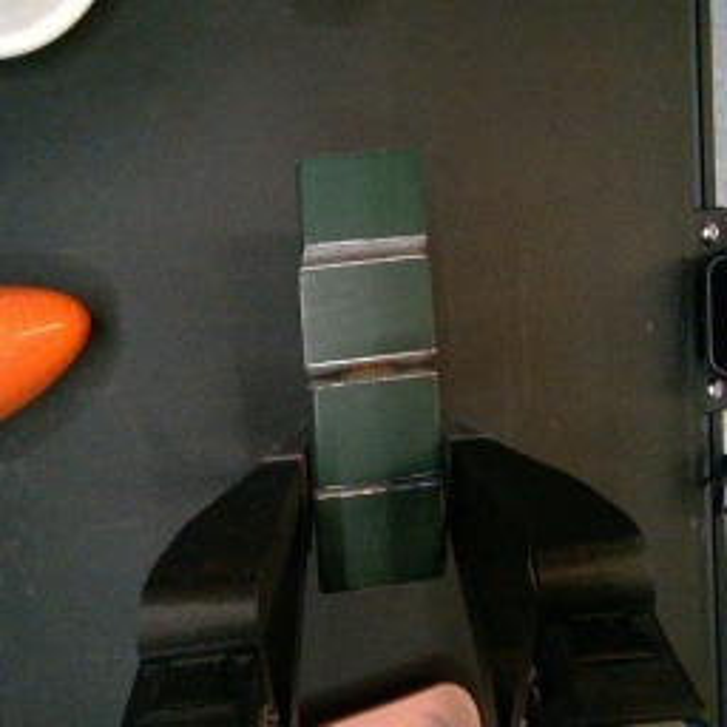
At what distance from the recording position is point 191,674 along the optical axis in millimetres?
68

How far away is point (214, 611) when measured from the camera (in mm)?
69

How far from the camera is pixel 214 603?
0.07 metres

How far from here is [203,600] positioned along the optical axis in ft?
0.23

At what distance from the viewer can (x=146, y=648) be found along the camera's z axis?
0.225ft

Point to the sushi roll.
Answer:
(370, 370)
